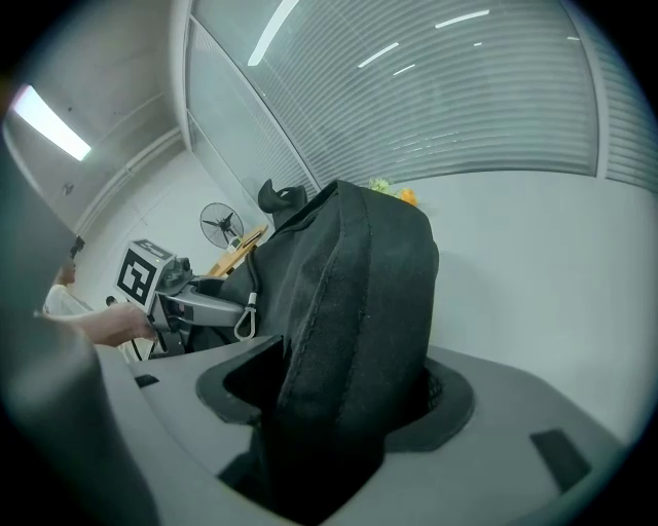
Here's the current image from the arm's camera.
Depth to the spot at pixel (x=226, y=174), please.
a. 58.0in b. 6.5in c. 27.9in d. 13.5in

a

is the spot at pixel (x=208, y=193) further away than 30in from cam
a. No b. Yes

b

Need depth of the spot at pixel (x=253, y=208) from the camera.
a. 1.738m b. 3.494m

a

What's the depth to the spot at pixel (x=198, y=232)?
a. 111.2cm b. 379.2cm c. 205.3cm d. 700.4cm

c

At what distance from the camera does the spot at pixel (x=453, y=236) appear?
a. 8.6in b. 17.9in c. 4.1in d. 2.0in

a

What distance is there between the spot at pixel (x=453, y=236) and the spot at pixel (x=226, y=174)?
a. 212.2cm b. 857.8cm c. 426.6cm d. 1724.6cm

a

